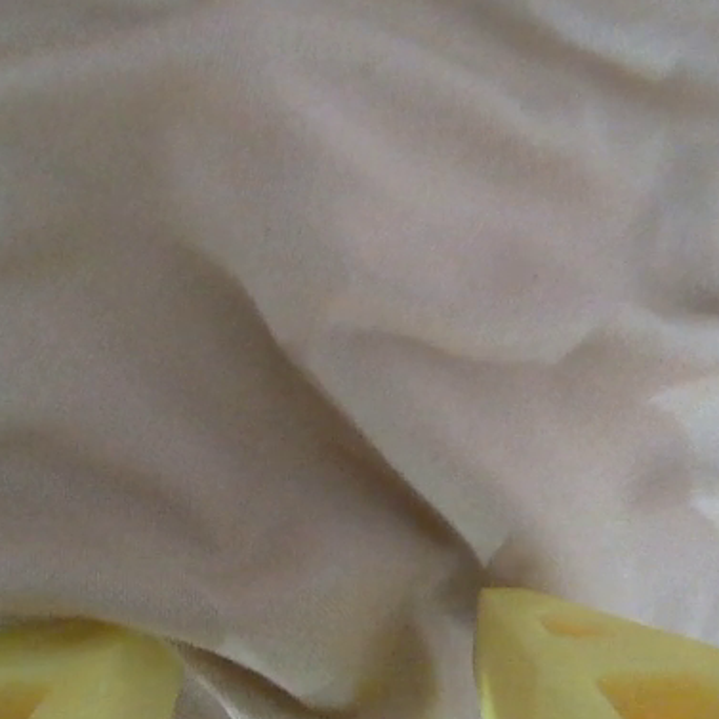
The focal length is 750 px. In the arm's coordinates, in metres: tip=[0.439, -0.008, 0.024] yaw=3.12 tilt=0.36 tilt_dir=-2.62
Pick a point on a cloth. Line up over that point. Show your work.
Cloth: at (237, 271)
Going straight down, the gripper lands at: (319, 629)
Gap right in the picture ≈ -0.008 m
Gap up in the picture ≈ 0.045 m
Picture right, in the arm's axes = (cos(yaw), sin(yaw)) = (cos(3.12), sin(3.12)) = (-1.000, 0.022)
Picture up, in the arm's axes = (-sin(yaw), cos(yaw)) = (-0.022, -1.000)
Move = gap right * picture right + gap up * picture up = -0.008 * (-1.000, 0.022) + 0.045 * (-0.022, -1.000) = (0.007, -0.045) m
New position = tip + move = (0.439, -0.008) + (0.007, -0.045) = (0.446, -0.053) m
Length of the move = sqrt(0.007^2 + (-0.045)^2) = 0.046 m
Lined up to begin with (within 0.02 m)? 0.046 >= 0.02, so no
